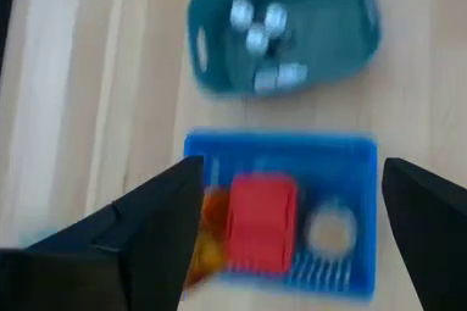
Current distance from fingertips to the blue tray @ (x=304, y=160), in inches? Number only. 9.6
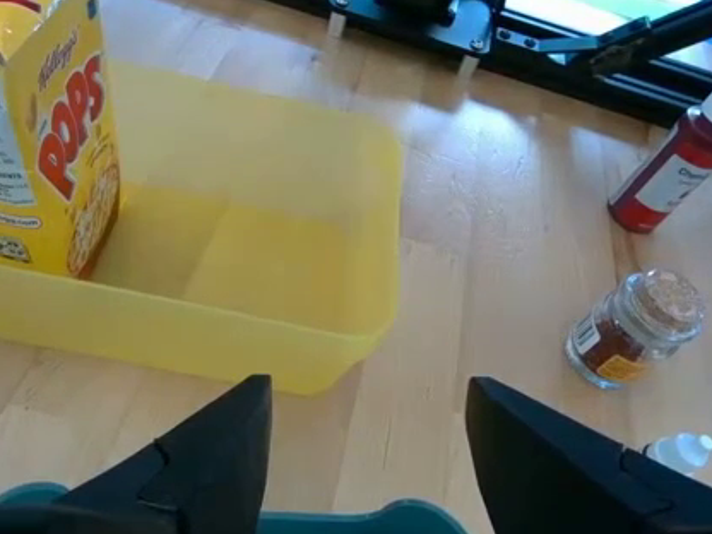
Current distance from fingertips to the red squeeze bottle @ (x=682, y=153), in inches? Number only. 12.1
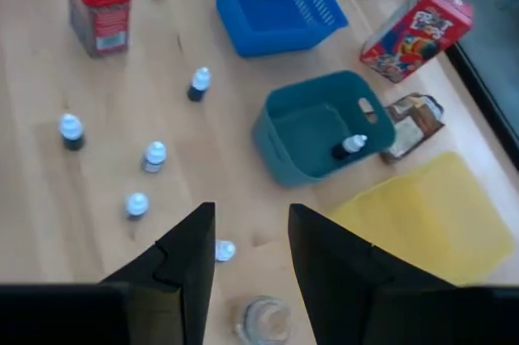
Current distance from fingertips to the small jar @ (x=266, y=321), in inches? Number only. 7.0
